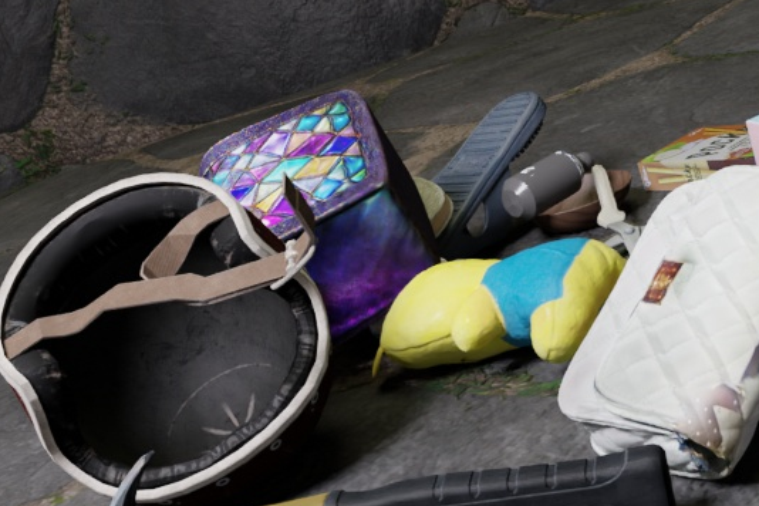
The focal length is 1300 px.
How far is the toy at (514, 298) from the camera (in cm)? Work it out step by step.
Opposite edges: (372, 372), (625, 260)
Real span ≈ 21.9 cm
Apparent span = √((625 − 372)² + (372 − 260)²) = 277 px
Distance from the camera = focal length × real span / apparent span = 1300 × 21.9 / 277 = 102.8 cm
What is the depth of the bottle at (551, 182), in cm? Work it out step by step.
Opposite edges: (504, 208), (588, 155)
Real span ≈ 9.8 cm
Apparent span = √((588 − 504)² + (208 − 155)²) = 99 px
Distance from the camera = focal length × real span / apparent span = 1300 × 9.8 / 99 = 128.7 cm
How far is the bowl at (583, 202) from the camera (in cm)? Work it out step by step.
Opposite edges: (550, 235), (626, 170)
Real span ≈ 10.1 cm
Apparent span = √((626 − 550)² + (235 − 170)²) = 100 px
Distance from the camera = focal length × real span / apparent span = 1300 × 10.1 / 100 = 131.3 cm
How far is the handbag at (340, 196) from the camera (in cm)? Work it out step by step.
Opposite edges: (237, 131), (384, 310)
Real span ≈ 20.4 cm
Apparent span = √((384 − 237)² + (310 − 131)²) = 232 px
Distance from the camera = focal length × real span / apparent span = 1300 × 20.4 / 232 = 114.3 cm
